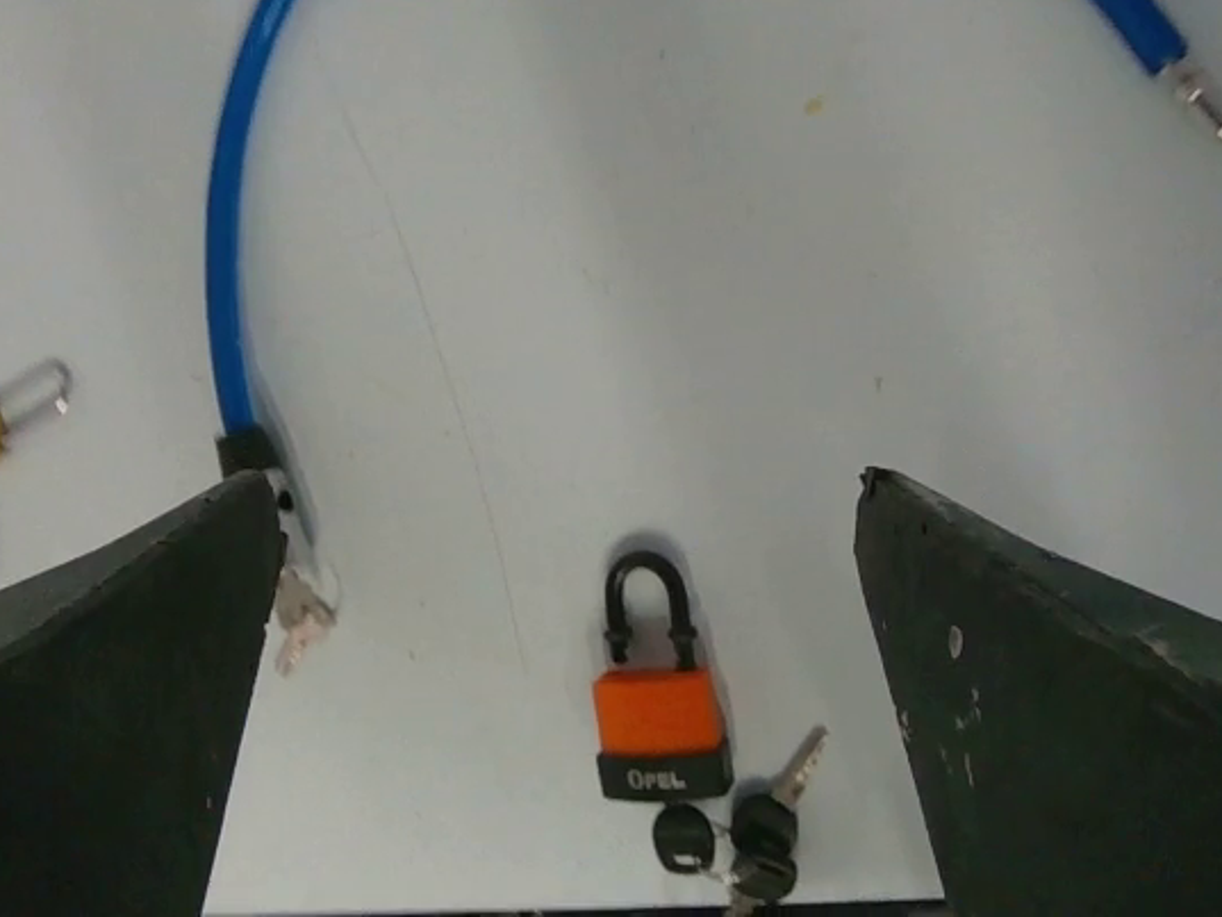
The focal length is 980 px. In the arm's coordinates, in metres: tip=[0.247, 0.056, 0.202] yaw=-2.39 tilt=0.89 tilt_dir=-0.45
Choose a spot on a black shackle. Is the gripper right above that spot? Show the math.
Black shackle: pixel (651, 563)
Going straight down, the gripper lands at: (802, 388)
Error right in the image ≈ -0.050 m
Error up in the image ≈ -0.064 m
Image right, in the arm's axes = (cos(yaw), sin(yaw)) = (cos(-2.39), sin(-2.39)) = (-0.731, -0.683)
Image up, in the arm's axes = (-sin(yaw), cos(yaw)) = (0.683, -0.731)
Move = error right · image right + error up · image up = -0.050 · (-0.731, -0.683) + (-0.064) · (0.683, -0.731) = (-0.007, 0.081) m
Goal = tip + move = (0.247, 0.056) + (-0.007, 0.081) = (0.240, 0.137) m
Length of the move = √((-0.007)² + 0.081²) = 0.081 m
Lined up (within 0.02 m)? 0.081 ≥ 0.02, so no
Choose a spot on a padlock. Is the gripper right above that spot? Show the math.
Padlock: pixel (658, 713)
Going straight down, the gripper lands at: (802, 388)
Error right in the image ≈ -0.043 m
Error up in the image ≈ -0.113 m
Image right, in the arm's axes = (cos(yaw), sin(yaw)) = (cos(-2.39), sin(-2.39)) = (-0.731, -0.683)
Image up, in the arm's axes = (-sin(yaw), cos(yaw)) = (0.683, -0.731)
Move = error right · image right + error up · image up = -0.043 · (-0.731, -0.683) + (-0.113) · (0.683, -0.731) = (-0.046, 0.112) m
Goal = tip + move = (0.247, 0.056) + (-0.046, 0.112) = (0.201, 0.168) m
Length of the move = √((-0.046)² + 0.112²) = 0.121 m
Lined up (within 0.02 m)? 0.121 ≥ 0.02, so no
